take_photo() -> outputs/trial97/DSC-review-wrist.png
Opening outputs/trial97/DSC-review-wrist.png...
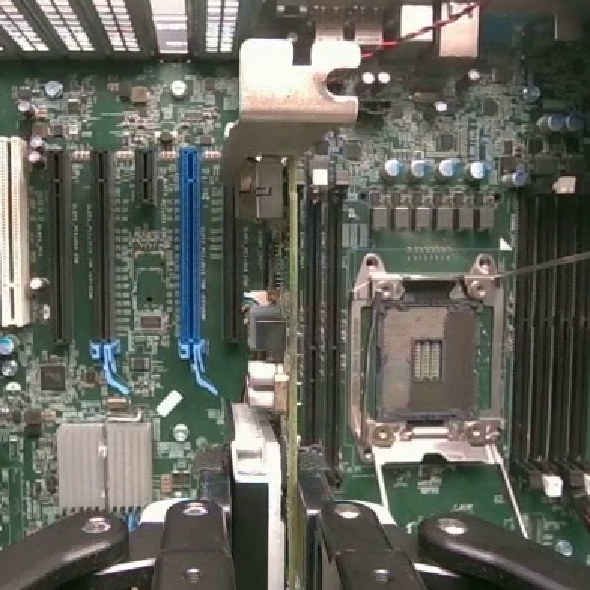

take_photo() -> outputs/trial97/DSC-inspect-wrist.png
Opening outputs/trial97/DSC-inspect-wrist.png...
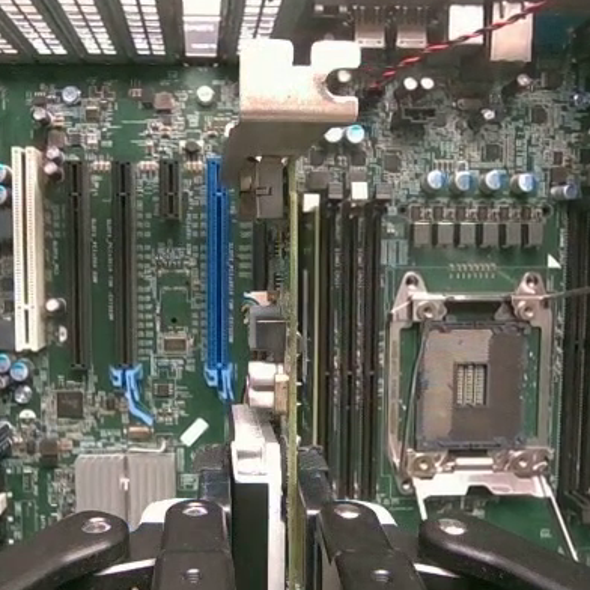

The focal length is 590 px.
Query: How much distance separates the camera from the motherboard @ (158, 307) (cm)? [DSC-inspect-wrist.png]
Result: The motherboard @ (158, 307) sits about 26.4 cm away.
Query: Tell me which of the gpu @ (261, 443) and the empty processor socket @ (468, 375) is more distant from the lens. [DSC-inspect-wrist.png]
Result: I'd go with the empty processor socket.
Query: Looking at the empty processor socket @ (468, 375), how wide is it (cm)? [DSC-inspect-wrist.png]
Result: Looks like 5.0 cm.
